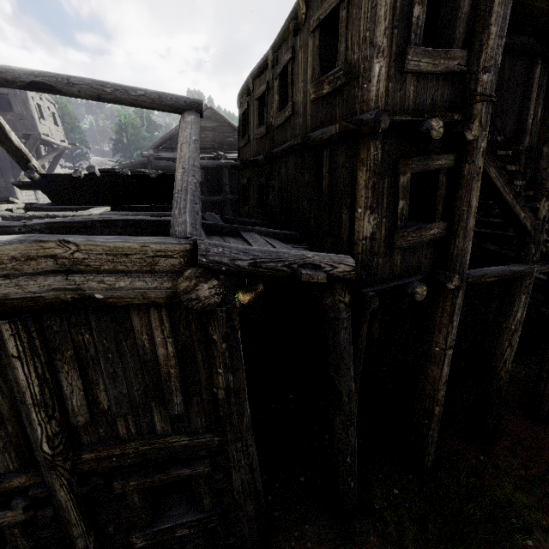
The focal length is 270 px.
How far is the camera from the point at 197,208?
4.33 m

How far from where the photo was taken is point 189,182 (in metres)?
4.73

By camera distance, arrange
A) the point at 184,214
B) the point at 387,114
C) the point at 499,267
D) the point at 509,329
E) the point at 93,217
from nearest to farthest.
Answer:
1. the point at 184,214
2. the point at 387,114
3. the point at 93,217
4. the point at 499,267
5. the point at 509,329

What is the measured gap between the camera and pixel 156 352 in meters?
3.80

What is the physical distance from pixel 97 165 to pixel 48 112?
61.2 m

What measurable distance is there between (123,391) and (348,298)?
367 cm

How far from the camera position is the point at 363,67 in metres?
4.25

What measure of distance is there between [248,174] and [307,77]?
18.5 ft

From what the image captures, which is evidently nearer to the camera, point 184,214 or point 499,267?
point 184,214

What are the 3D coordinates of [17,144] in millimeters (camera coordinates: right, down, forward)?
(-7144, -3614, 7633)

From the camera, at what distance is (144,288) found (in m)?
3.44

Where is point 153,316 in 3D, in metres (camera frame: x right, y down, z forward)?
(-1.60, 0.55, 3.64)

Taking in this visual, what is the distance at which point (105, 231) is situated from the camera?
5.23 metres

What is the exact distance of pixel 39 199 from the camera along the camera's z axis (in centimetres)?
1992

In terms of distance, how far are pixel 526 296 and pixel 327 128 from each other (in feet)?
20.2

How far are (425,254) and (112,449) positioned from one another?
20.6 feet

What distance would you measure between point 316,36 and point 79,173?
7.85 metres

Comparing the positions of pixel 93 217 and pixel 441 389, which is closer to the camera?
pixel 93 217

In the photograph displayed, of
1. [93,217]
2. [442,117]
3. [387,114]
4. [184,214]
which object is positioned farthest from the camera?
[93,217]

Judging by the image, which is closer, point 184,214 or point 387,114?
point 184,214

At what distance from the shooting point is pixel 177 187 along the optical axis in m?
4.68

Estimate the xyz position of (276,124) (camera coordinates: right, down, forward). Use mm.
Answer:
(61, -4237, 7770)

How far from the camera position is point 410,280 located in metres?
5.18
